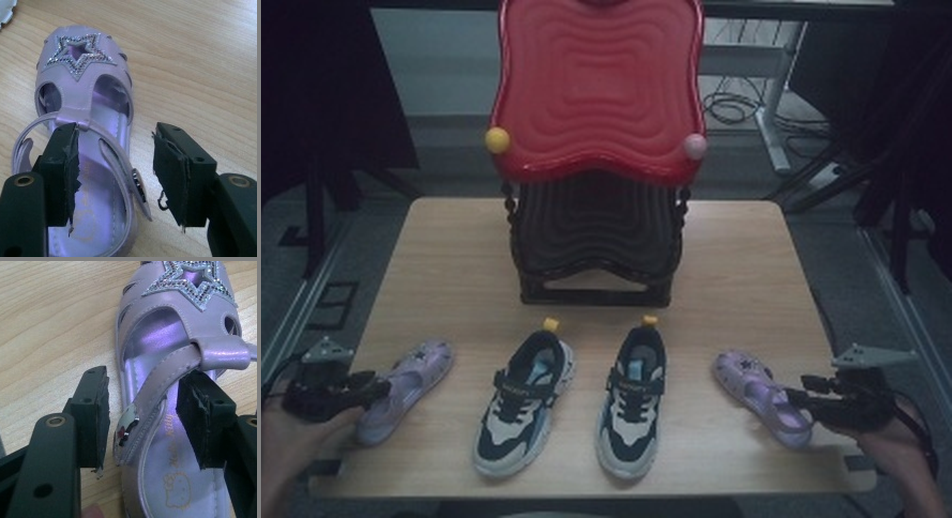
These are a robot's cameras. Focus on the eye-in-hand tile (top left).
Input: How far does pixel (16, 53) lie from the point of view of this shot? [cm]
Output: I'd estimate 20.9 centimetres.
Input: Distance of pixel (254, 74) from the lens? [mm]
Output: It's 204 millimetres away.
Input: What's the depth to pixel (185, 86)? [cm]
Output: Looks like 19.8 centimetres.
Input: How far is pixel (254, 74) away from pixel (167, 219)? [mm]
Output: It's about 138 millimetres.
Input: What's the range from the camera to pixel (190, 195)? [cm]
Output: Roughly 7.7 centimetres from the viewpoint.
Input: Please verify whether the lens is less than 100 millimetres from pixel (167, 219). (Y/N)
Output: N.
